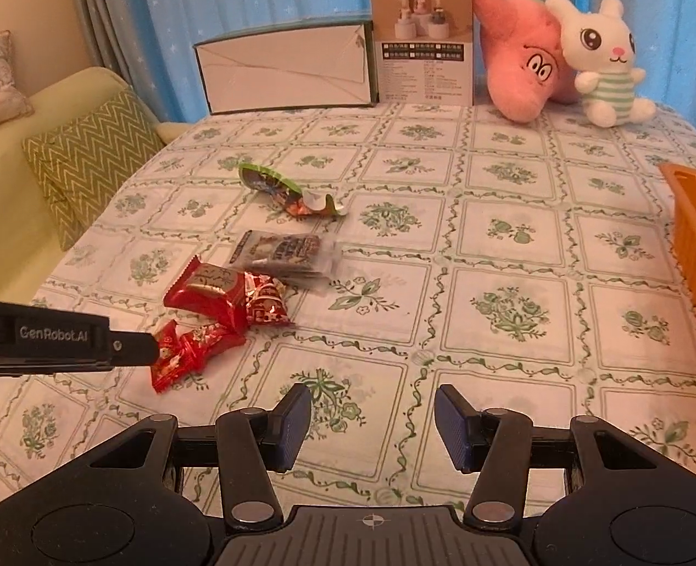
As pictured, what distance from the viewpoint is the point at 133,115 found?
1073mm

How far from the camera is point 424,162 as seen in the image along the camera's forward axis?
15.56 inches

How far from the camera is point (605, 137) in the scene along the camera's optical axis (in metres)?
0.419

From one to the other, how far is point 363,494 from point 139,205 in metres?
0.393

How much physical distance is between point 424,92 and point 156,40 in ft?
3.601

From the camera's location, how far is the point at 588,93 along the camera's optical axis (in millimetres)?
417

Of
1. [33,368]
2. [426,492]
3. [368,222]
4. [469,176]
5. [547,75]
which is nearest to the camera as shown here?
[33,368]

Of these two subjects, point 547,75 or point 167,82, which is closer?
point 547,75

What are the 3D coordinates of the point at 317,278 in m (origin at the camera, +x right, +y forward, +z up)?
(-0.021, 0.293, 0.003)

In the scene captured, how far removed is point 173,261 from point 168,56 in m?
1.130

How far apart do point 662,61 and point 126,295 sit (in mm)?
849

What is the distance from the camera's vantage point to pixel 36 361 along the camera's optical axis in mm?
120

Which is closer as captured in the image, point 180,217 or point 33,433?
point 33,433

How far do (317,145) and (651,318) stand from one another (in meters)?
0.381

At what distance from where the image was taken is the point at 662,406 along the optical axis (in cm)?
18.1

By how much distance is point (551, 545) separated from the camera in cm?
4.4

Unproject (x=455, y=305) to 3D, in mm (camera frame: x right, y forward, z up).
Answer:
(70, 263, -15)

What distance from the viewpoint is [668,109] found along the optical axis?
1.657 feet

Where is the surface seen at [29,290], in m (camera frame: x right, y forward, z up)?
(-0.899, 0.906, -0.014)

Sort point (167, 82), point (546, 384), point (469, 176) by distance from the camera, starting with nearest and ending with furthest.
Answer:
1. point (546, 384)
2. point (469, 176)
3. point (167, 82)

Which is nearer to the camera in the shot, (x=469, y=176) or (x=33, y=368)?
(x=33, y=368)

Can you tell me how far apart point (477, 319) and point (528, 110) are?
12.33 inches

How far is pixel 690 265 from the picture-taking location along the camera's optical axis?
229 mm
